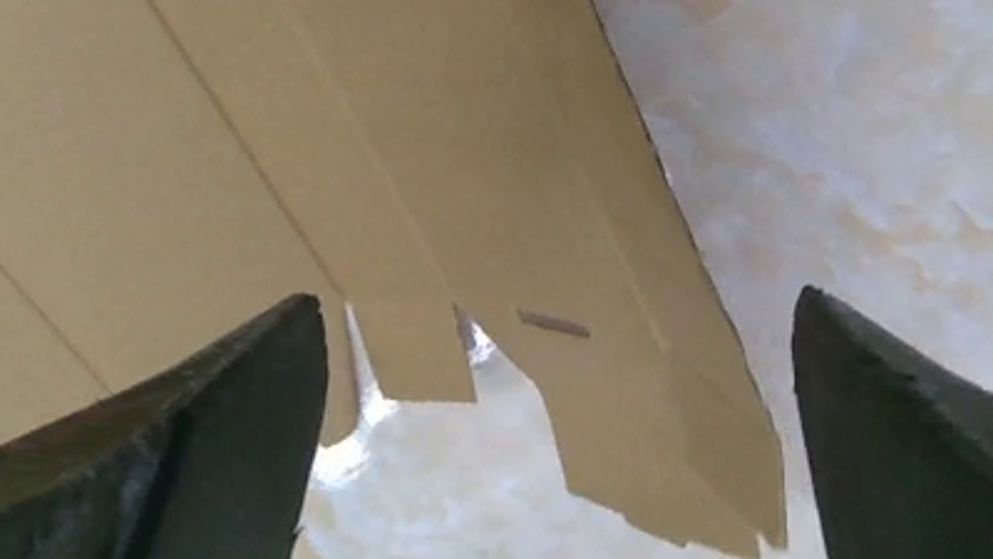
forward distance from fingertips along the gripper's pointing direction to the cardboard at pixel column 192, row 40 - 158 millimetres
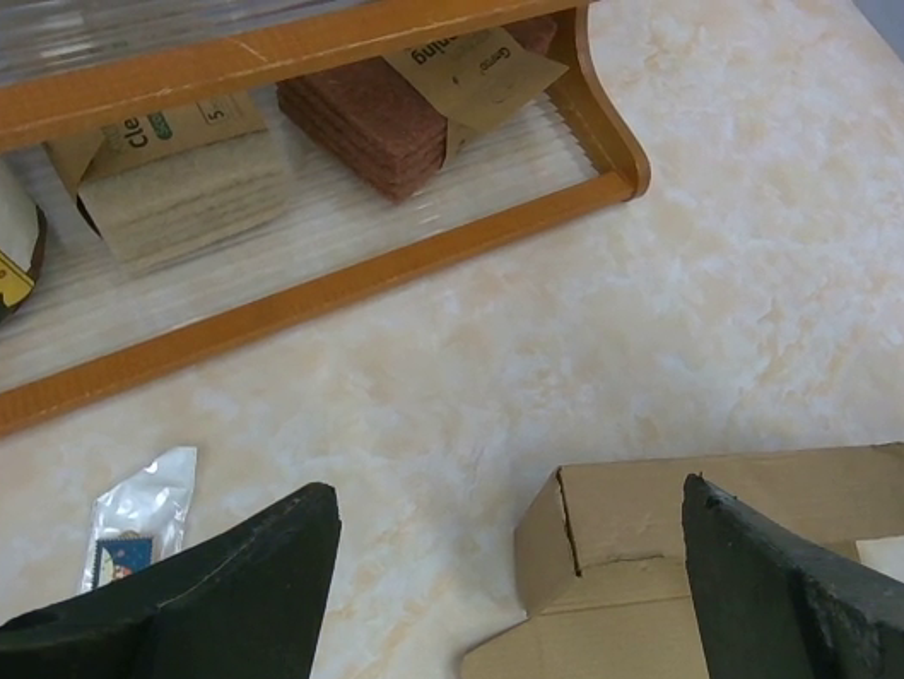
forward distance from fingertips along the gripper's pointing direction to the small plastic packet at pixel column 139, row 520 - 95 millimetres
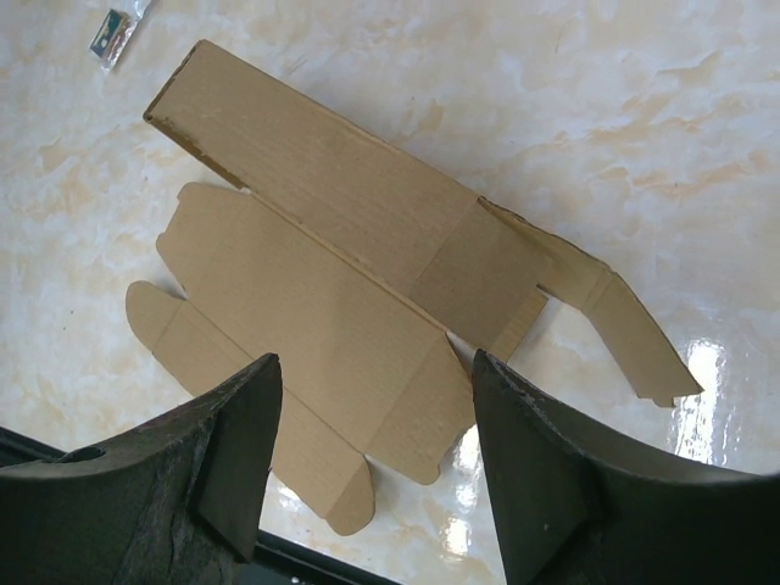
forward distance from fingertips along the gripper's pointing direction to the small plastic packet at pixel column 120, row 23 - 346 millimetres
